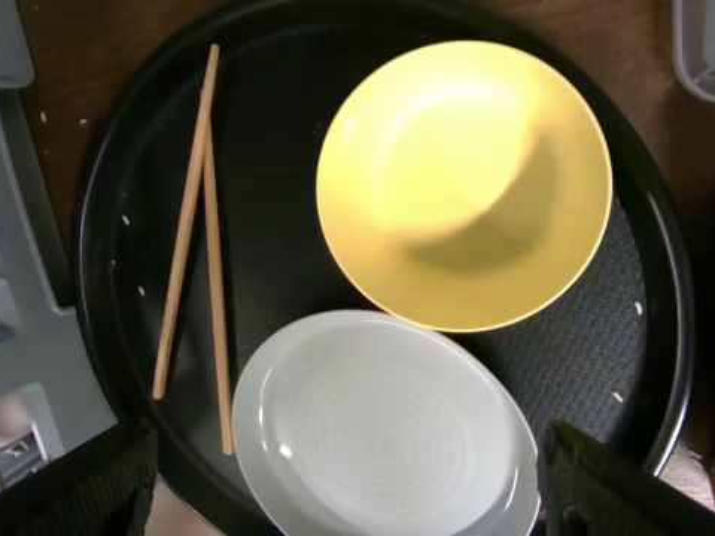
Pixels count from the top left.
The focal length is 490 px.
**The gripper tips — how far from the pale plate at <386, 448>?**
21.4 cm

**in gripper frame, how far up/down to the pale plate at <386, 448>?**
15.1 cm down

